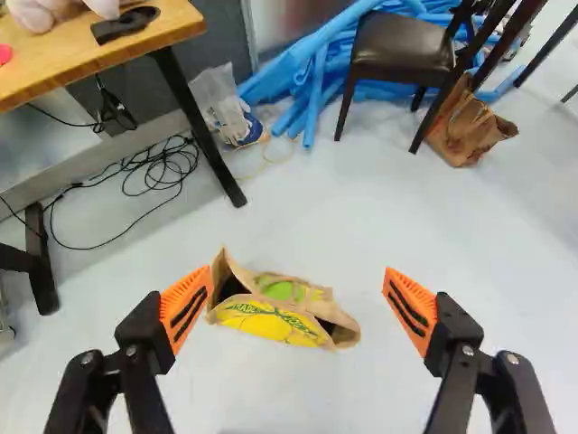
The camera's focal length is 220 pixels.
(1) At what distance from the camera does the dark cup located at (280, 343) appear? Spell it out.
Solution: Dark cup not visible.
